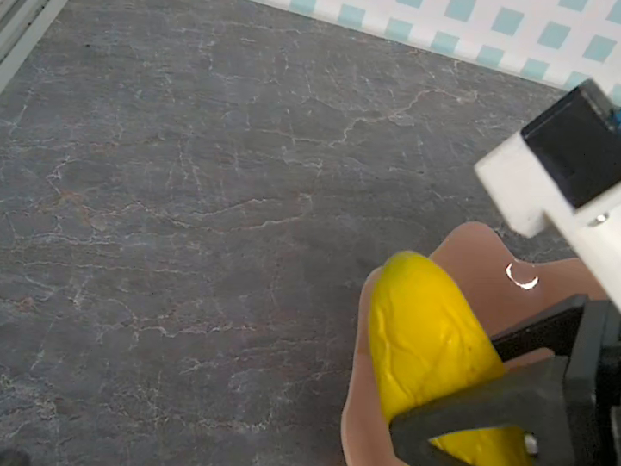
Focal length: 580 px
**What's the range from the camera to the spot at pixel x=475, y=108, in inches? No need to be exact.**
Approximately 24 in

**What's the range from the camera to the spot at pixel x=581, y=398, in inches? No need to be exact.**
Approximately 7 in

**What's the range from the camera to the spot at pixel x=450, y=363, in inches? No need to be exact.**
Approximately 9 in

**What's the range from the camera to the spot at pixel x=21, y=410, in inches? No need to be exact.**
Approximately 13 in

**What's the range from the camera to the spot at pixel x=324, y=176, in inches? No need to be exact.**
Approximately 20 in

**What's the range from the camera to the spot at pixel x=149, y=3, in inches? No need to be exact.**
Approximately 23 in

